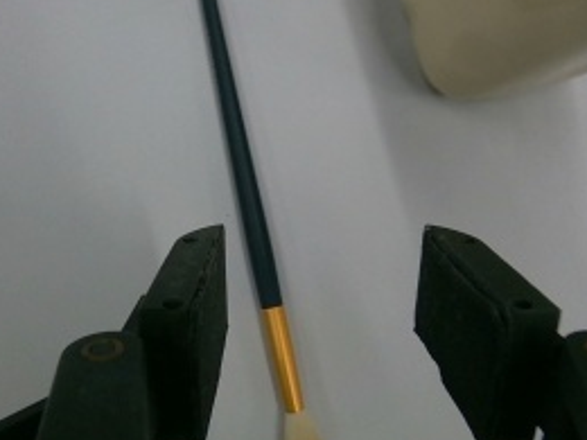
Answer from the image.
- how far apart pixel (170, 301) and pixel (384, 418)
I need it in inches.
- 5.0in.
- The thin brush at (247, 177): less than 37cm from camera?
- Yes.
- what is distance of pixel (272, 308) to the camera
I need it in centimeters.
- 15.9cm.
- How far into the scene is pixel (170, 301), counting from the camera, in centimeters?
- 7.3cm.
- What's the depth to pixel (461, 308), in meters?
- 0.082m.
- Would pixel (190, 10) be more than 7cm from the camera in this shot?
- Yes.
